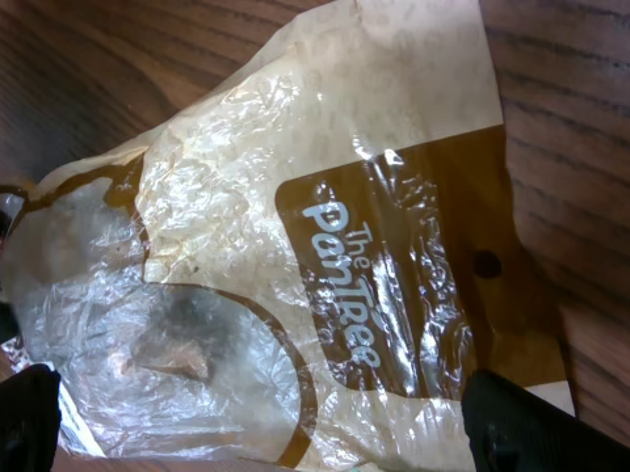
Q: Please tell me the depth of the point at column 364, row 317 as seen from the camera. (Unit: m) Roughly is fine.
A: 0.13
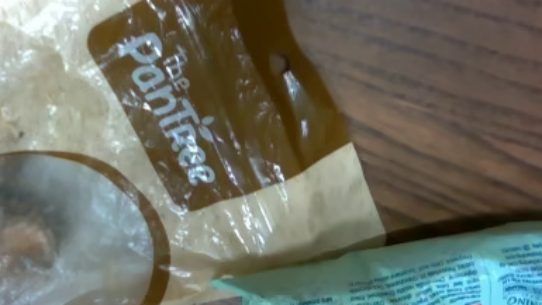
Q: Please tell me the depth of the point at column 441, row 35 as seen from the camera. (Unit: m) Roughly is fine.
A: 0.16
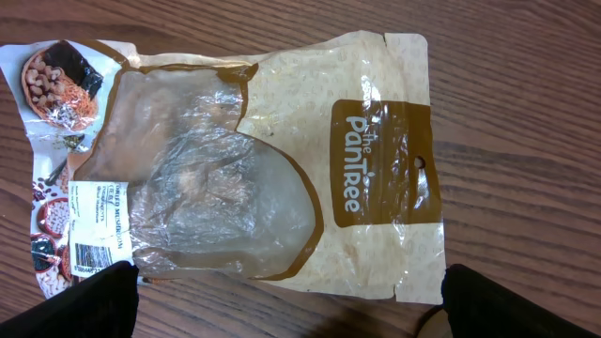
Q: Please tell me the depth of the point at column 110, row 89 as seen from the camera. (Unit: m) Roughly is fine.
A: 0.16
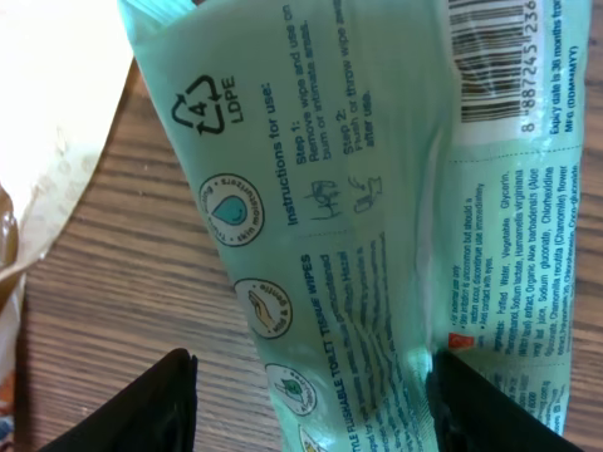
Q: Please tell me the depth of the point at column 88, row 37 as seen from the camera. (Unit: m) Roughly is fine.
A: 0.09
